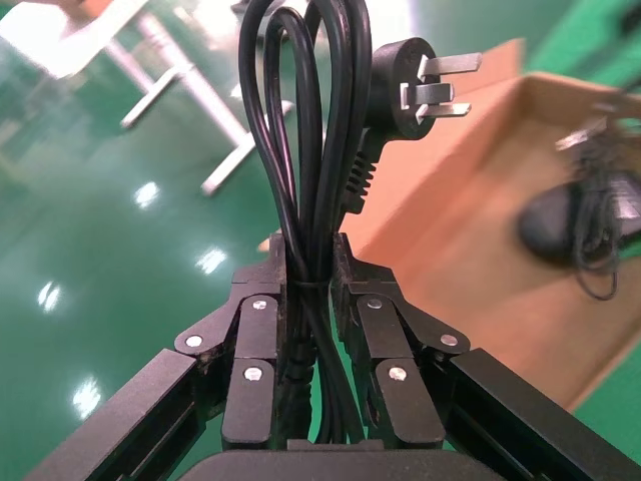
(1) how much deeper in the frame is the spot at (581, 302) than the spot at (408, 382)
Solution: roughly 24.2 centimeters
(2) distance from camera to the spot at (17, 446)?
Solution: roughly 49.8 centimeters
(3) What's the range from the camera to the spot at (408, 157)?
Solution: roughly 41.3 centimeters
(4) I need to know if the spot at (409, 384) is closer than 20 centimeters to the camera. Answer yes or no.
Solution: yes
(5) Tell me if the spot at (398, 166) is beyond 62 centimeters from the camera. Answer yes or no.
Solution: no
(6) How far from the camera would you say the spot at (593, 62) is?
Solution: roughly 43.1 centimeters
